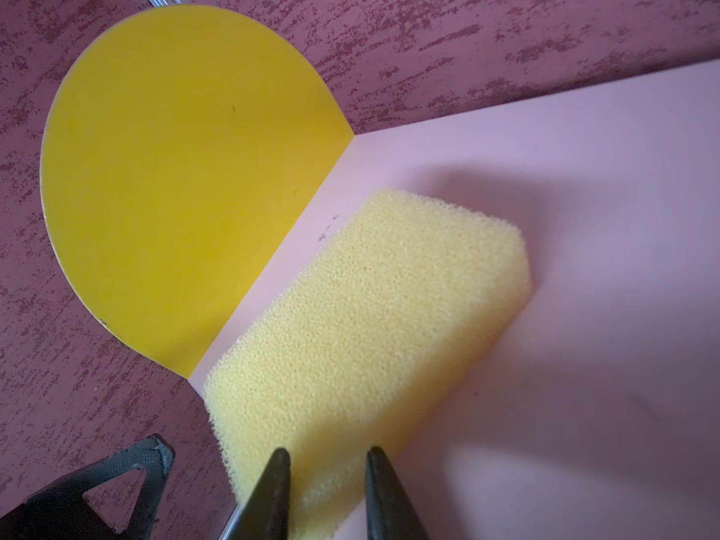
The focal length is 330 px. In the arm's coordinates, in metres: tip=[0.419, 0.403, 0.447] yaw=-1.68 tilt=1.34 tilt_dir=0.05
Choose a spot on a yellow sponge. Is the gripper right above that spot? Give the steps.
Yellow sponge: pixel (367, 327)
Where the gripper would land: (319, 469)
Offset right in the picture ≈ 0.025 m
Offset up in the picture ≈ 0.032 m
Picture right, in the arm's axes = (cos(yaw), sin(yaw)) = (cos(-1.68), sin(-1.68)) = (-0.109, -0.994)
Picture up, in the arm's axes = (-sin(yaw), cos(yaw)) = (0.994, -0.109)
Move = offset right * picture right + offset up * picture up = 0.025 * (-0.109, -0.994) + 0.032 * (0.994, -0.109) = (0.029, -0.028) m
Goal = tip + move = (0.419, 0.403) + (0.029, -0.028) = (0.448, 0.375) m
Distance to move = sqrt(0.029^2 + (-0.028)^2) = 0.040 m
Lined up (within 0.02 m)? 0.040 >= 0.02, so no
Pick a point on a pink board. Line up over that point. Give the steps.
Pink board: pixel (620, 251)
Where the gripper would land: (319, 469)
Offset right in the picture ≈ 0.099 m
Offset up in the picture ≈ 0.044 m
Picture right, in the arm's axes = (cos(yaw), sin(yaw)) = (cos(-1.68), sin(-1.68)) = (-0.109, -0.994)
Picture up, in the arm's axes = (-sin(yaw), cos(yaw)) = (0.994, -0.109)
Move = offset right * picture right + offset up * picture up = 0.099 * (-0.109, -0.994) + 0.044 * (0.994, -0.109) = (0.033, -0.103) m
Goal = tip + move = (0.419, 0.403) + (0.033, -0.103) = (0.452, 0.300) m
Distance to move = sqrt(0.033^2 + (-0.103)^2) = 0.108 m
Already lined up (within 0.02 m)? 0.108 >= 0.02, so no
